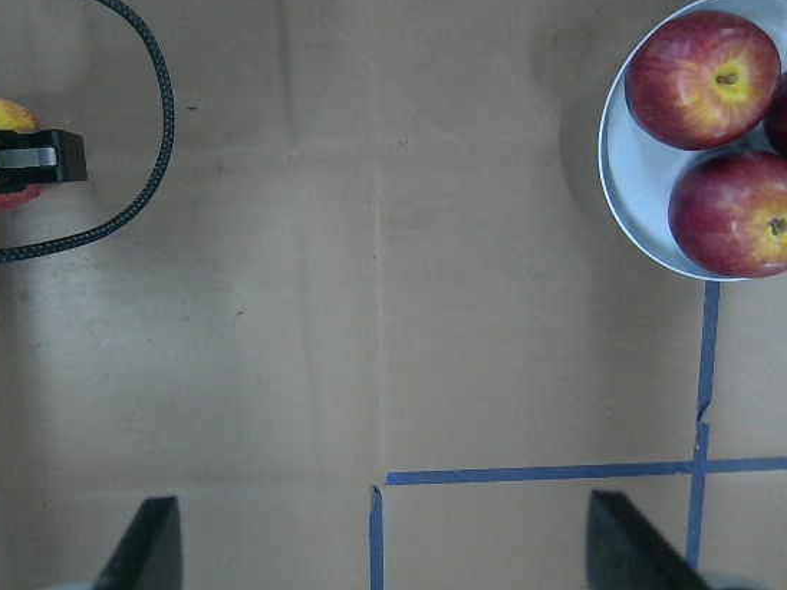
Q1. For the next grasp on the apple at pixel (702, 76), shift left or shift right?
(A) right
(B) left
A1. (A)

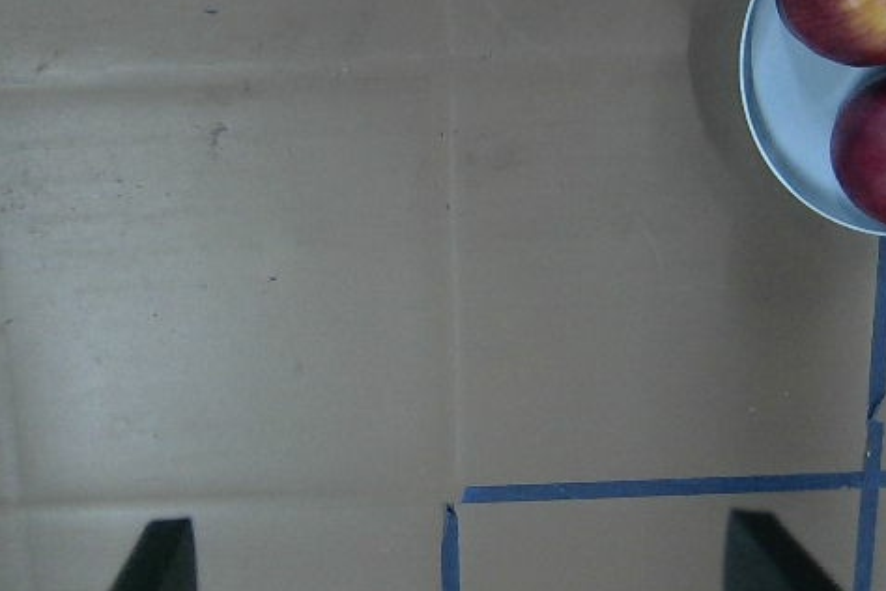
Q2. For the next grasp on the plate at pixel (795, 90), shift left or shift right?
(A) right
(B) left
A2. (A)

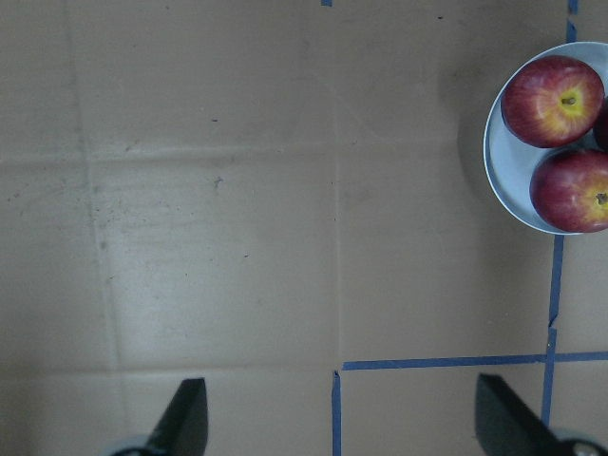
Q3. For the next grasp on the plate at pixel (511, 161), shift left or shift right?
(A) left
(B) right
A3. (B)

